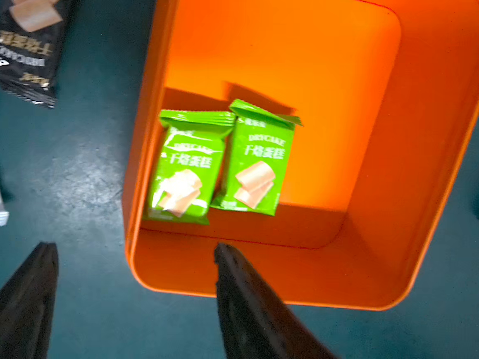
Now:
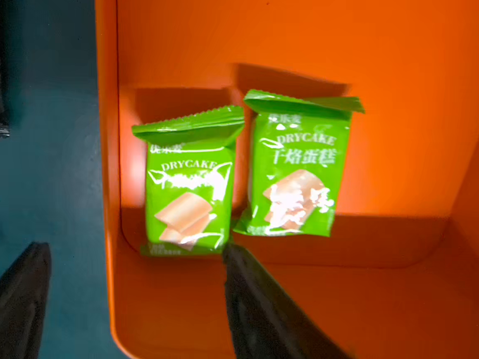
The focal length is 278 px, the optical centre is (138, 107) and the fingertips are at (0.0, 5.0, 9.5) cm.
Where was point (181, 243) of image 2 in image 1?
[173, 210]
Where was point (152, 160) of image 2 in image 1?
[169, 140]
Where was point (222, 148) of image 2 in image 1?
[218, 139]
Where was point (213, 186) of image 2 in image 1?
[205, 168]
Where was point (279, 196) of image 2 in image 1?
[245, 180]
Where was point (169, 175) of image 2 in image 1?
[178, 153]
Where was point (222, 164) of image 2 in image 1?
[215, 151]
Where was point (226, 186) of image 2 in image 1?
[214, 169]
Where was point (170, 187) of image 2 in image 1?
[176, 163]
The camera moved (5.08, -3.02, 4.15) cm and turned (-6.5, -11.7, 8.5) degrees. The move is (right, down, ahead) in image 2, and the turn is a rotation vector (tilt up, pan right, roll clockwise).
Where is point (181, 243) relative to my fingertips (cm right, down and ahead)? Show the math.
Match in image 1: (173, 210)
Lens distortion: small
With the camera's turn undone = (173, 210) rotated by (6.5, 11.7, -8.5) degrees = (244, 169)
Parallax in y = 169 - 243 = -74 px
Pixels from centre = 169 - 107 = 62 px
Depth = (focal length * move down - pixels from centre * move ahead) / parallax = (278 * (-3.02) - 62 * 4.15) / (-74) = (-839.56 - 257.3) / (-74) = -1096.86 / (-74) = 14.8 cm
Right of the camera: about 2.3 cm
Down from the camera: about 6.8 cm
Offset = (right, down, depth) - fingertips = (2.3, 6.8, 14.8) - (0.0, 5.0, 9.5) = (2.3, 1.8, 5.3) cm
Would closing now pinch that exact spot? no
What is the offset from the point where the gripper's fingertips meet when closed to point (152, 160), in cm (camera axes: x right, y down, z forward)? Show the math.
Match in image 1: (169, 140)
Lens distortion: small
With the camera's turn undone = (169, 140) rotated by (6.5, 11.7, -8.5) degrees = (231, 100)
Parallax in x = 231 - 152 = 79 px
Pixels from centre = 231 - 138 = 93 px
Depth = (focal length * move right - pixels from centre * move ahead) / parallax = (278 * 5.08 - 93 * 4.15) / 79 = (1412.24 - 385.95) / 79 = 1026.29 / 79 = 13.0 cm
Right of the camera: about 0.7 cm
Down from the camera: about 2.3 cm
Offset = (right, down, depth) - fingertips = (0.7, 2.3, 13.0) - (0.0, 5.0, 9.5) = (0.7, -2.7, 3.5) cm
Would closing now pinch that exact spot? no
